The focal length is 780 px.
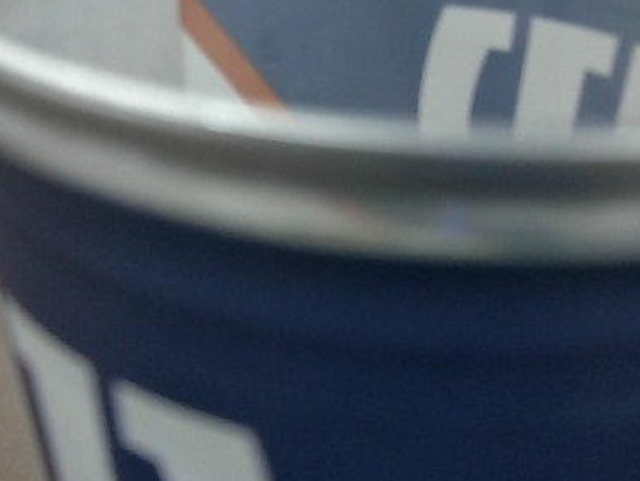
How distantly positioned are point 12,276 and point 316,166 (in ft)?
0.25

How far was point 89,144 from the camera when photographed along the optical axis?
12.4 cm

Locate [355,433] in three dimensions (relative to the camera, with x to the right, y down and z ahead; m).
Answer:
(0.006, 0.032, 0.131)

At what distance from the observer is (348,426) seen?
5.14 inches

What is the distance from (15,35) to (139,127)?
0.08m

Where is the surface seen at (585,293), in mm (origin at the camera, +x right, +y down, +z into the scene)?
(44, 9, 131)

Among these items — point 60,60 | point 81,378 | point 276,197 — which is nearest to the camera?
point 276,197

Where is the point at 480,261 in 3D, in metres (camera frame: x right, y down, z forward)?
(0.025, 0.003, 0.123)

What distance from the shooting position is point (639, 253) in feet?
0.43

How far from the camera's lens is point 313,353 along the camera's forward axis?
4.96 inches

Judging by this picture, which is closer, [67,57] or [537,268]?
[537,268]

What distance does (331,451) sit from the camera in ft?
0.43

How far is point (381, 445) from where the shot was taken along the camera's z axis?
0.432 feet

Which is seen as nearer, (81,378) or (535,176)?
(535,176)

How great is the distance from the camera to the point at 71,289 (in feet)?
0.46

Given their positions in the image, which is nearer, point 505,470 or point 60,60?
point 505,470

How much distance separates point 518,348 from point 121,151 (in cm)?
7.1

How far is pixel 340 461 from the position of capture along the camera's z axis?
0.13m

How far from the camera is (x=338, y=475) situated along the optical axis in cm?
13.4

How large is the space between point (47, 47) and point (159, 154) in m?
0.09

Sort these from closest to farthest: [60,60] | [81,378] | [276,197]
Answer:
1. [276,197]
2. [81,378]
3. [60,60]

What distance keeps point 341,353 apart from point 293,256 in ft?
0.06

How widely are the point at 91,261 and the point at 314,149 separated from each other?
4.6cm
